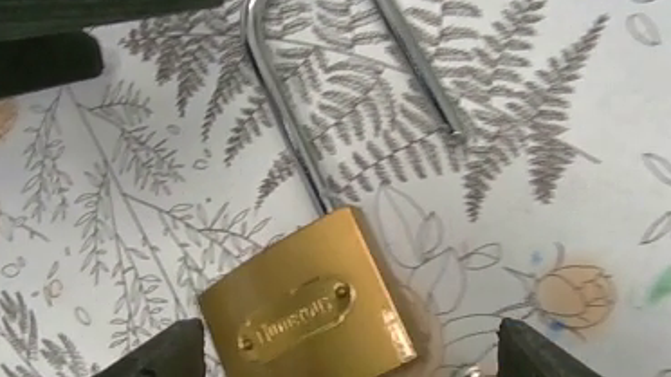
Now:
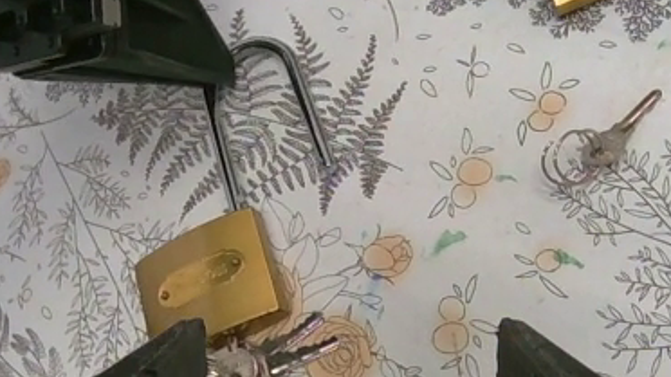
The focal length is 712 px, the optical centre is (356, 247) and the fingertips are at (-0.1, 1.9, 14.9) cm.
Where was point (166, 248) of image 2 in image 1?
[239, 270]
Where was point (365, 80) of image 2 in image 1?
[536, 9]
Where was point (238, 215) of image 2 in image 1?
[333, 220]
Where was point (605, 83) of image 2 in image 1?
out of view
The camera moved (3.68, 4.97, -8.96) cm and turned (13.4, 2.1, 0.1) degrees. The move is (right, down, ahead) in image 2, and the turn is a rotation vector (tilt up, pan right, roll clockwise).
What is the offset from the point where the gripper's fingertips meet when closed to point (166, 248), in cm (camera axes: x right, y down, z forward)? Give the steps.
Match in image 1: (239, 270)
Lens distortion: small
Without the rotation = (239, 270) rotated by (-13.4, -2.1, -0.1) degrees = (207, 442)
Parallax in y = 442 - 248 = 194 px
Pixels from centre = 442 - 247 = 195 px
Depth = (focal length * move down - pixels from centre * move ahead) / parallax = (712 * 4.97 - 195 * (-8.96)) / 194 = (3538.64 - (-1747.2)) / 194 = 5285.84 / 194 = 27.2 cm
Right of the camera = (x - centre x) * depth / focal length = (166 - 356) * 27.2 / 712 = -7.3 cm
Down from the camera = (y - centre y) * depth / focal length = (248 - 247) * 27.2 / 712 = 0.0 cm
Offset = (right, down, depth) - fingertips = (-7.3, 0.0, 27.2) - (-0.1, 1.9, 14.9) = (-7.2, -1.9, 12.3) cm
Between the fingers? no
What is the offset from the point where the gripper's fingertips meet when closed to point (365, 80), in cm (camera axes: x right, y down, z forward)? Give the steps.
Match in image 1: (536, 9)
Lens distortion: small
Without the rotation = (536, 9) rotated by (-13.4, -2.1, -0.1) degrees = (500, 185)
Parallax in x = 500 - 365 = 135 px
Pixels from centre = 500 - 356 = 144 px
Depth = (focal length * move right - pixels from centre * move ahead) / parallax = (712 * 3.68 - 144 * (-8.96)) / 135 = (2620.16 - (-1290.24)) / 135 = 3910.4 / 135 = 29.0 cm
Right of the camera = (x - centre x) * depth / focal length = (365 - 356) * 29.0 / 712 = 0.4 cm
Down from the camera = (y - centre y) * depth / focal length = (80 - 247) * 29.0 / 712 = -6.8 cm
Offset = (right, down, depth) - fingertips = (0.4, -6.8, 29.0) - (-0.1, 1.9, 14.9) = (0.5, -8.7, 14.1) cm
Between the fingers? no
